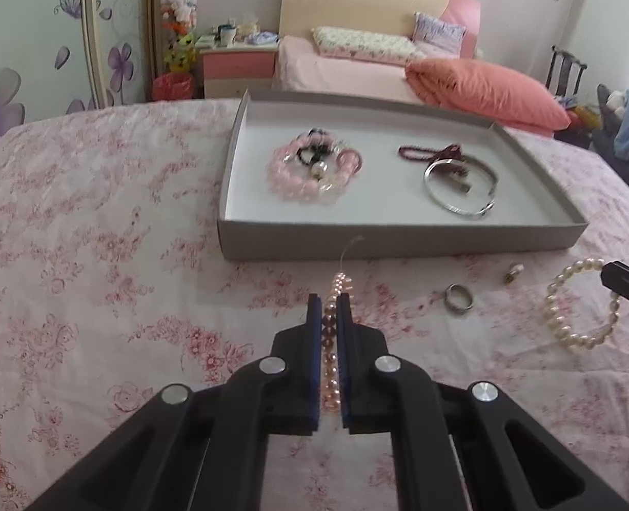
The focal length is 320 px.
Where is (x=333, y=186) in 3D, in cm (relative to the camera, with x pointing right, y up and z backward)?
(1.5, 5.5, -25.1)

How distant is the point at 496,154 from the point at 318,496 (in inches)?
16.00

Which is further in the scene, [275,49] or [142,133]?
[275,49]

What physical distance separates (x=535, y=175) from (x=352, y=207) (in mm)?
234

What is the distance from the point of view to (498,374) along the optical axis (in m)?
0.16

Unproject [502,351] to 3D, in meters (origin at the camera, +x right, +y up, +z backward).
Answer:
(0.119, -0.065, -0.170)

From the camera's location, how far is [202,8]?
4.876 feet

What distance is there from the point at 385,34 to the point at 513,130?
5.992ft

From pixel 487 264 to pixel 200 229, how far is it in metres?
0.21

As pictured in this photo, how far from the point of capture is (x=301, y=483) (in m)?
0.12

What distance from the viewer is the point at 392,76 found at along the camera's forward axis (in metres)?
1.39

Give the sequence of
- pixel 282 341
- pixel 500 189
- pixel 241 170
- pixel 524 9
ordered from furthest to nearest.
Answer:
pixel 524 9, pixel 500 189, pixel 241 170, pixel 282 341

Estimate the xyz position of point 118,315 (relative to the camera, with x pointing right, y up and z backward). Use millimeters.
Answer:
(-117, -38, -160)

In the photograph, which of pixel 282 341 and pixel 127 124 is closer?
pixel 282 341

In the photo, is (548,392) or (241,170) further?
(241,170)

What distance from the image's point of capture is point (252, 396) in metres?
0.07

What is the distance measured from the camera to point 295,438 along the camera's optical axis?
0.13m

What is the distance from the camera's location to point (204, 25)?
62.32 inches

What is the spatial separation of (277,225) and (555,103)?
1551 millimetres

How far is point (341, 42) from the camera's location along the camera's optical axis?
145.4 cm

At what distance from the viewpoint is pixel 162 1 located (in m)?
1.26

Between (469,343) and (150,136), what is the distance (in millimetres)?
345

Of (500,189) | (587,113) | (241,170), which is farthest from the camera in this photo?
(587,113)
